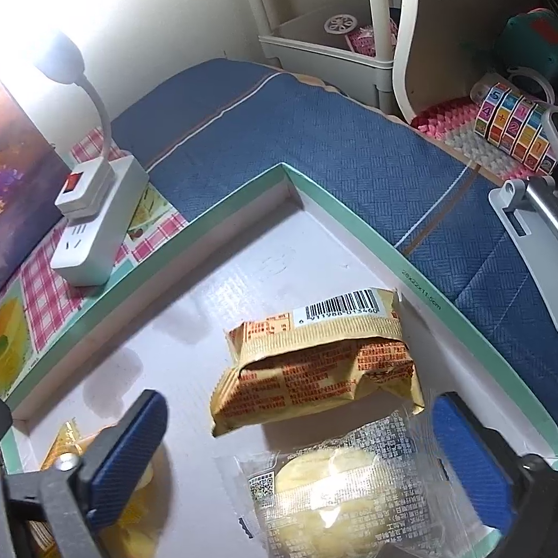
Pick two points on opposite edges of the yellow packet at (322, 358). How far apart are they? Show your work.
Physical size ≈ 7.3 cm
Opposite edges: (225, 371), (406, 347)
Size in the image = sqrt((406 - 225)^2 + (371 - 347)^2) = 183 px
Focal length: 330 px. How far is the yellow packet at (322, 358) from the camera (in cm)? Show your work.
Depth = focal length * physical size / size in the image = 330 * 7.3 / 183 = 13.2 cm
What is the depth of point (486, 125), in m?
0.201
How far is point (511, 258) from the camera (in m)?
0.170
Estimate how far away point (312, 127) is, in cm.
24.5
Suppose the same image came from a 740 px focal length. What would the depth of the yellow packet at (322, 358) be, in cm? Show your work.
Depth = focal length * physical size / size in the image = 740 * 7.3 / 183 = 29.5 cm
